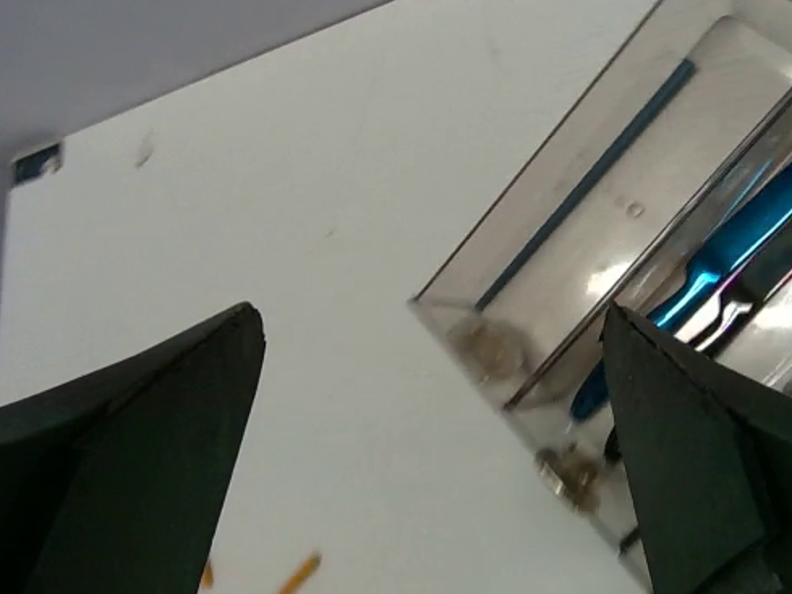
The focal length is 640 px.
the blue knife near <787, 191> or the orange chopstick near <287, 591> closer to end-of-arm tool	the blue knife
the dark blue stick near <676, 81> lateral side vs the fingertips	right
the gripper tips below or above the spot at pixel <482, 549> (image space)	above
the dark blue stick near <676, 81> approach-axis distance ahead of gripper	21 cm
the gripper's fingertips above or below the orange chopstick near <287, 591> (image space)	above
